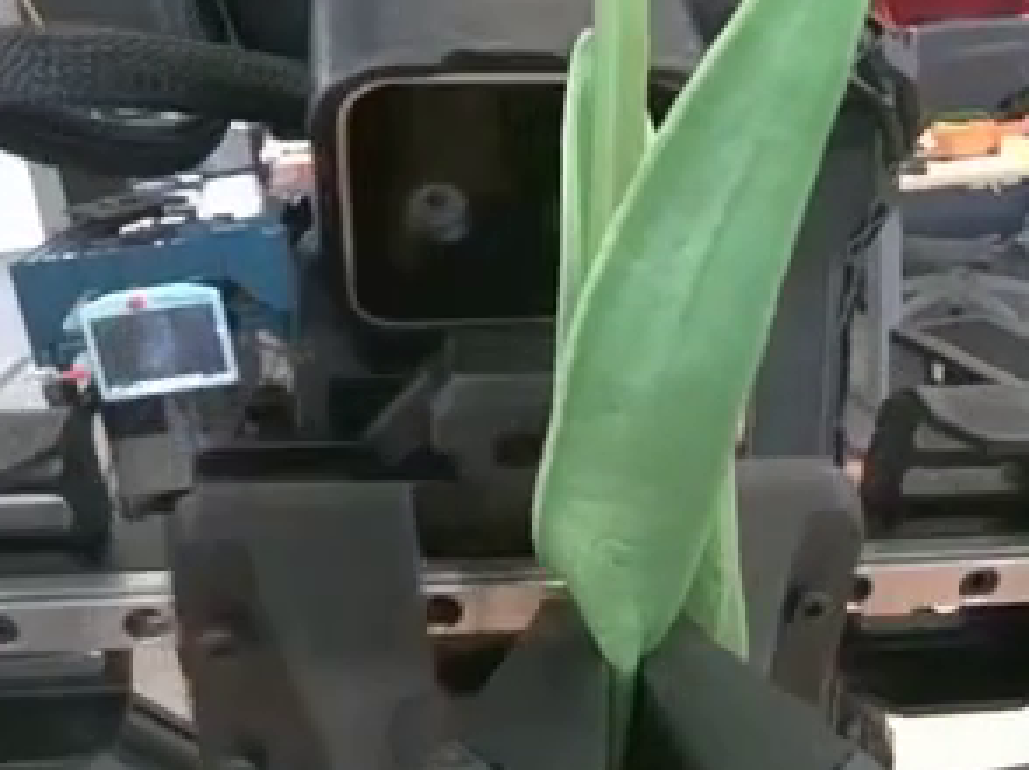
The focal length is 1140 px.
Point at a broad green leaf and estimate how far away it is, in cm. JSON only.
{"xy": [694, 260], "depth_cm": 8.9}
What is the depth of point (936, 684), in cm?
18.5
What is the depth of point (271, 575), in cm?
13.6
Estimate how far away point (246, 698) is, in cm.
14.3
